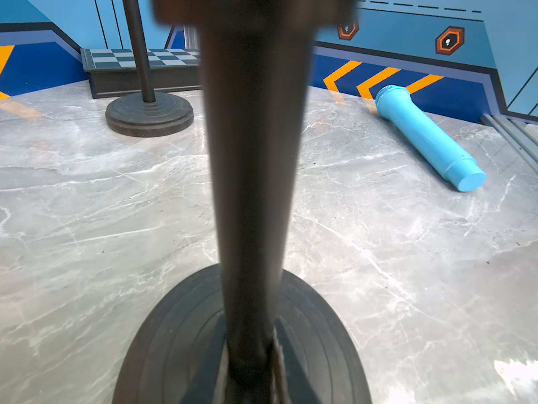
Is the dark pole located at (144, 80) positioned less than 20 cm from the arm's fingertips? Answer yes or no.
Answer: No.
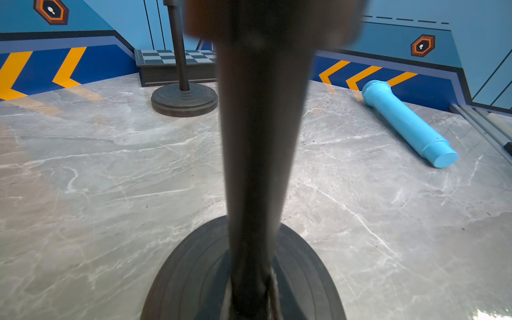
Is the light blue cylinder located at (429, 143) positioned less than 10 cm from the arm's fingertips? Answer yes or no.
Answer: No.
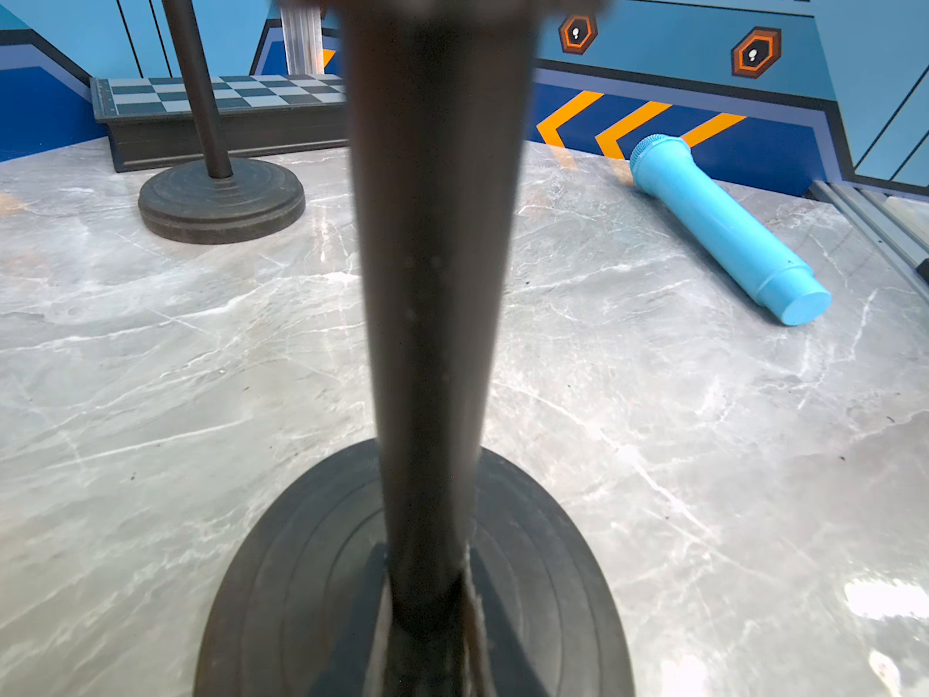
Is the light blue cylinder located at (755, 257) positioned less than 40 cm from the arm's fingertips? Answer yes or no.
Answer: Yes.
